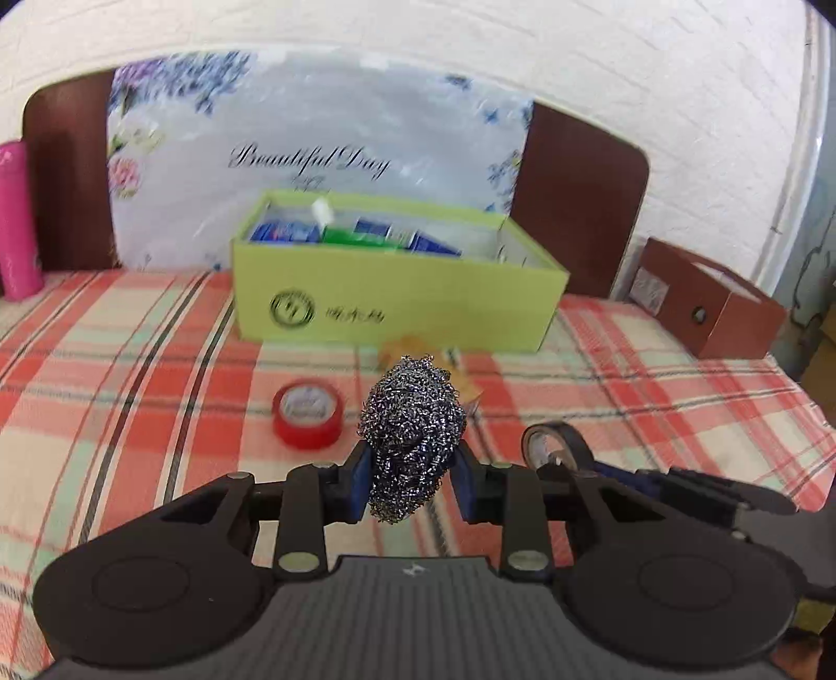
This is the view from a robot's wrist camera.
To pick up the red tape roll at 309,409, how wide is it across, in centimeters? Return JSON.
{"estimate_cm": 4.4}

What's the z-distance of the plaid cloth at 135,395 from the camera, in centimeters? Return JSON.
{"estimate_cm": 23.0}

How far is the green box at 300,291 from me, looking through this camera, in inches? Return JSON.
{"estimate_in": 11.3}

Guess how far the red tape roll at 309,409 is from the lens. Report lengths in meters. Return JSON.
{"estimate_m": 0.240}

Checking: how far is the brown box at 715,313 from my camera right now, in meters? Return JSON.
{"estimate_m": 0.401}

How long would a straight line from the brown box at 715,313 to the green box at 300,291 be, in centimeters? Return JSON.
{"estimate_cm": 50.4}

